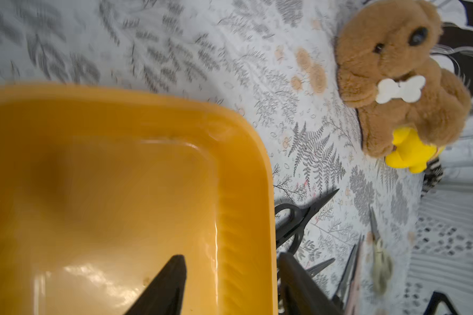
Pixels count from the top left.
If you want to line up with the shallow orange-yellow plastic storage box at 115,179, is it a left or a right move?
Left
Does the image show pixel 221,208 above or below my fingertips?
Above
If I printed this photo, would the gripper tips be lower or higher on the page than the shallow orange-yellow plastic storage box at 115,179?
Lower
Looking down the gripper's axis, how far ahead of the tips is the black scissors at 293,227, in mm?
112 mm
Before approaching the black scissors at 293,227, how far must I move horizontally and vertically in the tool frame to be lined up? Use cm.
8.6 cm right, 9.5 cm down
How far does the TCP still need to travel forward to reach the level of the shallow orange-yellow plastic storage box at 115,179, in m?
0.052 m
